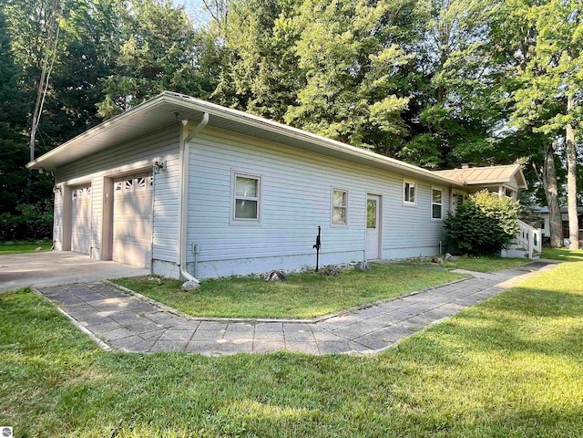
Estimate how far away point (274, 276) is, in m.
6.492
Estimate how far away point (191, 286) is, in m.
5.225
